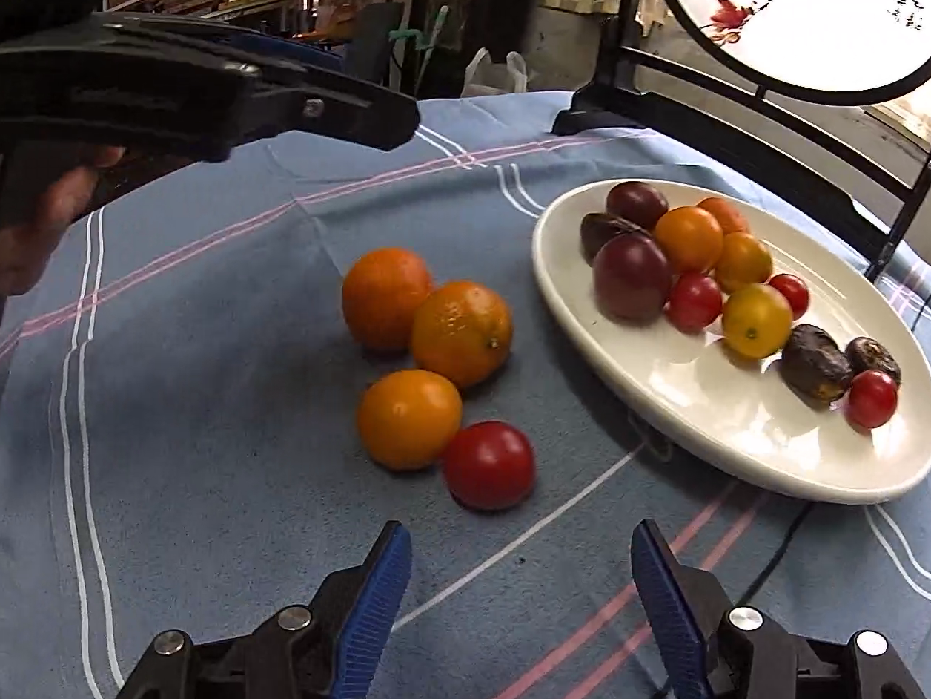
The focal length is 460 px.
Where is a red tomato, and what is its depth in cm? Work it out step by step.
Location: (490, 472)
Edge pixels: (443, 473), (533, 458)
Apparent span = √((533 − 443)² + (473 − 458)²) = 91 px
Real span ≈ 3.1 cm
Distance = focal length × real span ÷ apparent span = 460 × 3.1 ÷ 91 = 15.7 cm
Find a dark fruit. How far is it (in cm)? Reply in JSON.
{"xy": [634, 277], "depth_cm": 19.9}
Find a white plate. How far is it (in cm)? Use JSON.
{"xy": [733, 415], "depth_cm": 19.2}
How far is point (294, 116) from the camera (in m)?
0.085
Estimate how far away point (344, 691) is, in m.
0.062
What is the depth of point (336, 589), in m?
0.083
